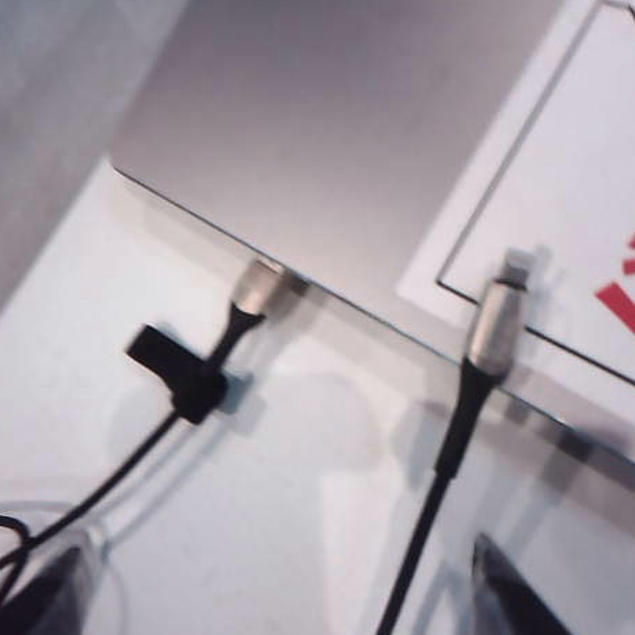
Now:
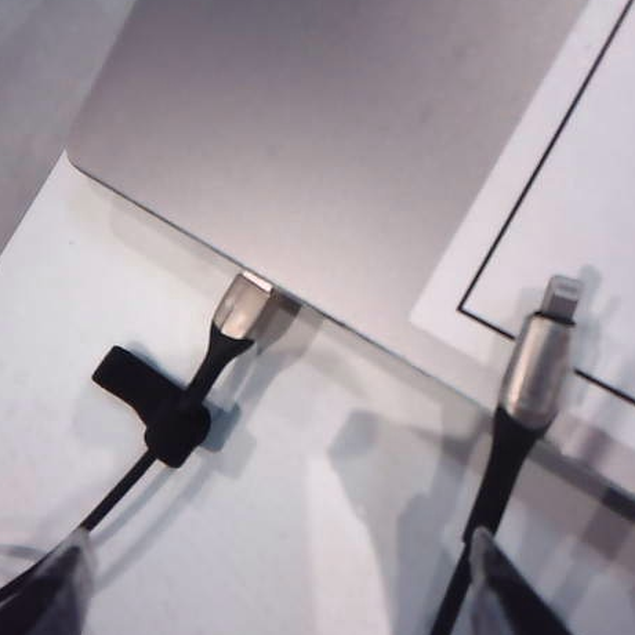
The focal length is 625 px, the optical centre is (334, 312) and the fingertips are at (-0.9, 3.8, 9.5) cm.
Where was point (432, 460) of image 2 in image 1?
[416, 417]
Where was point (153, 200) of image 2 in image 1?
[183, 198]
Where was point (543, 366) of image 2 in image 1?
[500, 323]
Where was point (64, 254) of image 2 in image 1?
[102, 248]
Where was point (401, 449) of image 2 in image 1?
[390, 408]
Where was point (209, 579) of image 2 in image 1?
[223, 523]
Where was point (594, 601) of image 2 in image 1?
[548, 527]
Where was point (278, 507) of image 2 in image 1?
[284, 460]
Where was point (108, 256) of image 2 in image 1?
[141, 248]
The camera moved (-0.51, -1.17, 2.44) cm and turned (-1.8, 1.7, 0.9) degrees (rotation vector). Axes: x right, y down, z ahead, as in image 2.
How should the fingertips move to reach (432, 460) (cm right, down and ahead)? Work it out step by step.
Match in image 1: (416, 417)
Lens distortion: small
With the camera's turn undone = (416, 417) rotated by (1.8, -1.7, -0.9) degrees = (398, 395)
Disparity in y = 395 - 460 = -65 px
Pixels from centre = 395 - 312 = 83 px
Depth = (focal length × move down - pixels from centre × move ahead) / disparity = (625 × (-1.17) - 83 × 2.44) / (-65) = (-731.25 - 202.52) / (-65) = -933.77 / (-65) = 14.4 cm
Right of the camera = (x - centre x) × depth / focal length = (432 - 334) × 14.4 / 625 = 2.3 cm
Down from the camera = (y - centre y) × depth / focal length = (460 - 312) × 14.4 / 625 = 3.4 cm
From the fingertips = (right, down, depth) - fingertips = (2.3, 3.4, 14.4) - (-0.9, 3.8, 9.5) = (3.2, -0.4, 4.9) cm
Between the fingers? no
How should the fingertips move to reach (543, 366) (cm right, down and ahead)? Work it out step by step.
Match in image 1: (500, 323)
Lens distortion: small
With the camera's turn undone = (500, 323) rotated by (1.8, -1.7, -0.9) degrees = (480, 301)
Disparity in y = 301 - 366 = -65 px
Pixels from centre = 301 - 312 = -11 px
Depth = (focal length × move down - pixels from centre × move ahead) / disparity = (625 × (-1.17) - (-11) × 2.44) / (-65) = (-731.25 - (-26.84)) / (-65) = -704.41 / (-65) = 10.8 cm
Right of the camera = (x - centre x) × depth / focal length = (543 - 334) × 10.8 / 625 = 3.6 cm
Down from the camera = (y - centre y) × depth / focal length = (366 - 312) × 10.8 / 625 = 0.9 cm
From the fingertips = (right, down, depth) - fingertips = (3.6, 0.9, 10.8) - (-0.9, 3.8, 9.5) = (4.5, -2.9, 1.3) cm
Between the fingers? no
